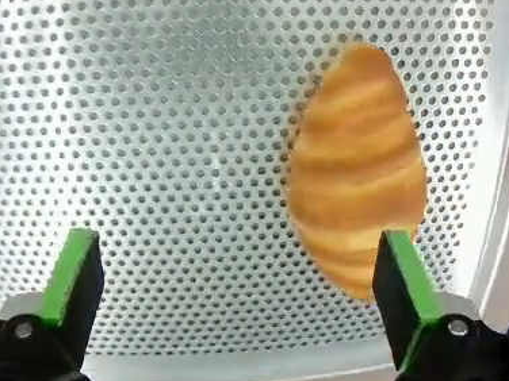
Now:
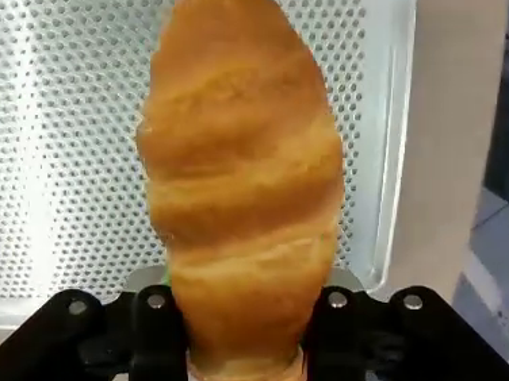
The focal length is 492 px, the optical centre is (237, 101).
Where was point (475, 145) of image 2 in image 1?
out of view
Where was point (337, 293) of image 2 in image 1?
on the gripper
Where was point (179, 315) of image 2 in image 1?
on the gripper
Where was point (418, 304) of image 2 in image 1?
on the gripper
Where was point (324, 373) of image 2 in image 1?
on the gripper
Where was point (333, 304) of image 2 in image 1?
on the gripper
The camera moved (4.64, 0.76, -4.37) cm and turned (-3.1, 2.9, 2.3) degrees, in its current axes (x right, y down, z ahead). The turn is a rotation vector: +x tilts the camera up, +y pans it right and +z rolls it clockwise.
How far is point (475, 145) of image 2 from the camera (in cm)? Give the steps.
Match in image 1: out of view, so can't triangulate
Depth ≈ 34.3 cm
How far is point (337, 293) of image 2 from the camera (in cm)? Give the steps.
Match in image 1: it moves with the camera, so can't triangulate
Depth ≈ 10.3 cm
